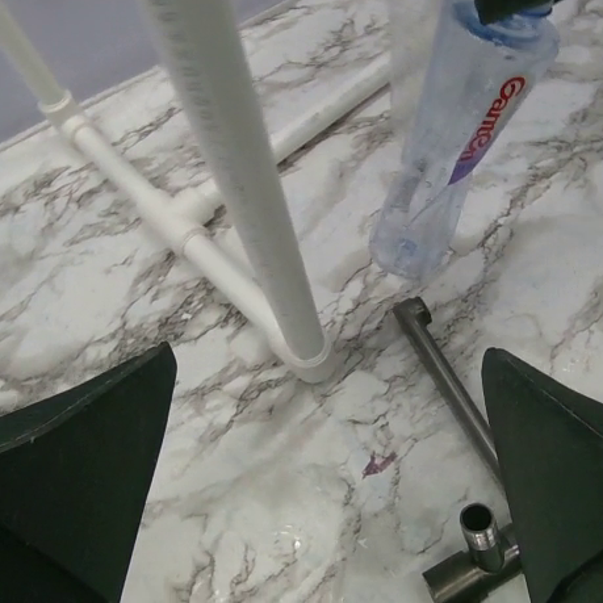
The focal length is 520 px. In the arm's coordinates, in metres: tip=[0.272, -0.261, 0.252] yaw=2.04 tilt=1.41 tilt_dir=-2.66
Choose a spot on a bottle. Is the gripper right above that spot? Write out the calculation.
Bottle: at (485, 67)
Going straight down, the gripper lands at: (368, 496)
Gap right in the image ≈ 0.062 m
Gap up in the image ≈ 0.130 m
Image right, in the arm's axes = (cos(yaw), sin(yaw)) = (cos(2.04), sin(2.04)) = (-0.452, 0.892)
Image up, in the arm's axes = (-sin(yaw), cos(yaw)) = (-0.892, -0.452)
Move = gap right × image right + gap up × image up = 0.062 × (-0.452, 0.892) + 0.130 × (-0.892, -0.452) = (-0.144, -0.003) m
New position = tip + move = (0.272, -0.261) + (-0.144, -0.003) = (0.128, -0.264) m
Distance to move = √((-0.144)² + (-0.003)²) = 0.144 m
Lined up (within 0.02 m)? 0.144 ≥ 0.02, so no
